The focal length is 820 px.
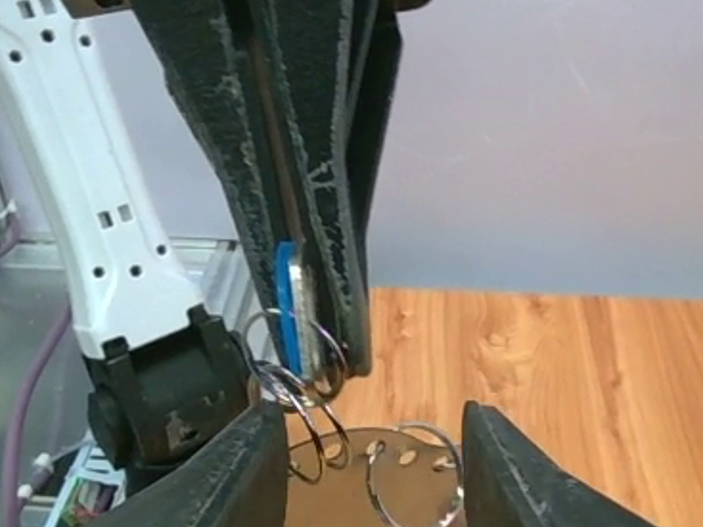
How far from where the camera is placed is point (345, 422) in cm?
59.5

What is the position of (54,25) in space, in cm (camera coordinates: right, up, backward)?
(-14.2, 11.3, -40.9)

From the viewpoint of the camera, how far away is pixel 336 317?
0.140 m

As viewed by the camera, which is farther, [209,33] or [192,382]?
[192,382]

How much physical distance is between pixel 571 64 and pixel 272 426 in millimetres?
591

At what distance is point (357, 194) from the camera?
0.531 feet

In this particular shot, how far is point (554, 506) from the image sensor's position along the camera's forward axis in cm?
9.2

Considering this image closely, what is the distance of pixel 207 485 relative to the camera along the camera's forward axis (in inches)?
4.00

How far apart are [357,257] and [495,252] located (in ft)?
2.084

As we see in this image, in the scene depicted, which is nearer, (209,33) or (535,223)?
(209,33)

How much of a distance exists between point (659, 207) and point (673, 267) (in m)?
0.066

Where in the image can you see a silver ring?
[416,478]

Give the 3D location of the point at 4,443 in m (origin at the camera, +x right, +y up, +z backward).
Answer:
(-0.242, -0.127, -0.575)

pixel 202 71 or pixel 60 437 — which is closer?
pixel 202 71

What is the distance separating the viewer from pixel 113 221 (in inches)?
16.70

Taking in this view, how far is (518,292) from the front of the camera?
784 mm

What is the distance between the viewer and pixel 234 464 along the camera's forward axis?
111 mm

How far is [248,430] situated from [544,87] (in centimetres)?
59.8
